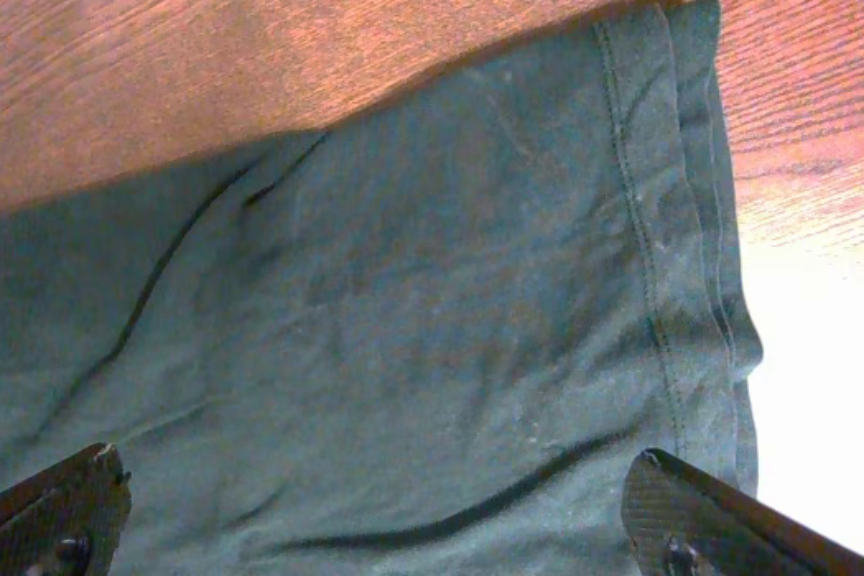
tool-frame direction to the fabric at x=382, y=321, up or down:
down
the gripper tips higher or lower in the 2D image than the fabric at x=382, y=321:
lower
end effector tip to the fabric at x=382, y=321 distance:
14.8 centimetres
